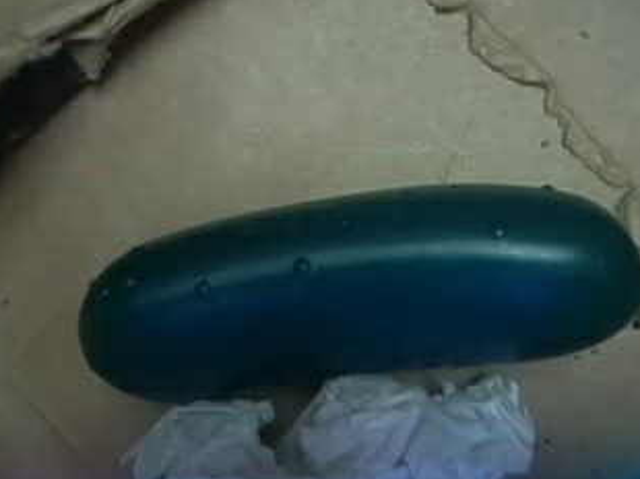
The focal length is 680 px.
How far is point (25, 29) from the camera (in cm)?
8.9
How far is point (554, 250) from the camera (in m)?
0.083
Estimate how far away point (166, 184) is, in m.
0.105
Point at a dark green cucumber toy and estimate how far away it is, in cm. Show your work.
Pixel: (387, 281)
Opposite edges: (82, 321), (637, 253)
Span in the image = √((637 − 82)² + (321 − 253)²) = 559 px
True span ≈ 7.4 cm
Distance = focal length × true span / span in the image = 680 × 7.4 / 559 = 9.0 cm
